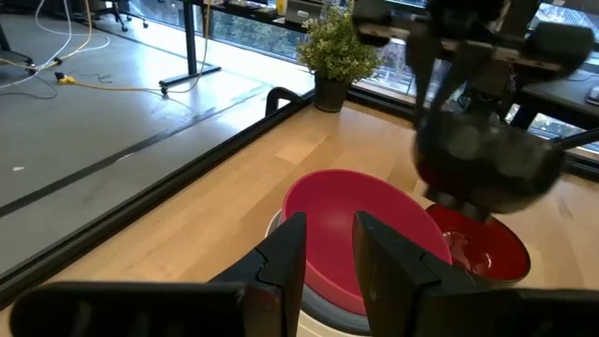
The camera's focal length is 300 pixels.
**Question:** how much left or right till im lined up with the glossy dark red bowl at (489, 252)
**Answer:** 20.7 centimeters to the right

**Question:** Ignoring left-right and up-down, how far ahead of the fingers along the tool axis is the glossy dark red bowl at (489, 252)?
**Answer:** 20.0 centimeters

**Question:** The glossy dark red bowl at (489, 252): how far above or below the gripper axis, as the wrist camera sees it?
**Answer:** 15.1 centimeters down

